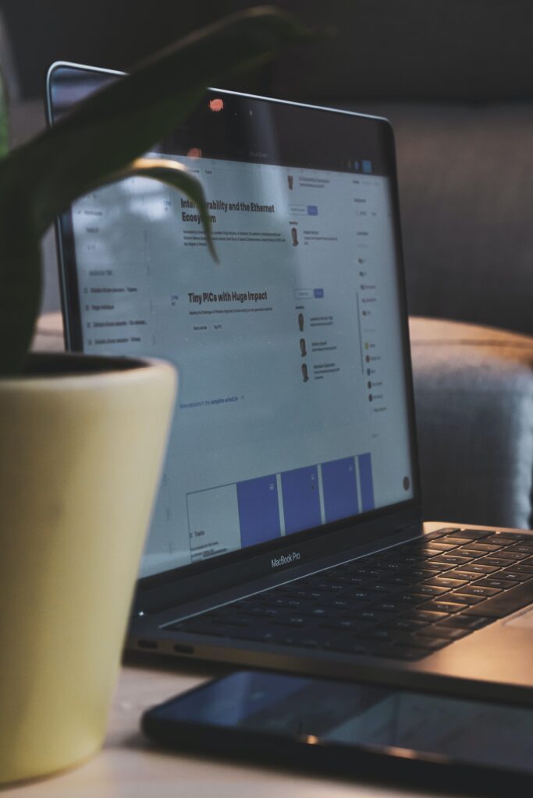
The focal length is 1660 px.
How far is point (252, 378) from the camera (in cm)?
74.1
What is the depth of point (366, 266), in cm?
85.2
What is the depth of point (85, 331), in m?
0.656
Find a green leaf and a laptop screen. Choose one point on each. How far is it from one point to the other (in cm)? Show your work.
Green leaf: at (174, 181), depth ≈ 51.7 cm
Laptop screen: at (254, 321), depth ≈ 74.7 cm
Difference across the image ≈ 4.0 cm
Depth difference = 74.7 − 51.7 = 23.0 cm
Straight-line distance = √(difference across the image² + depth difference²) = √(4.0² + 23.0²) = 23.3 cm
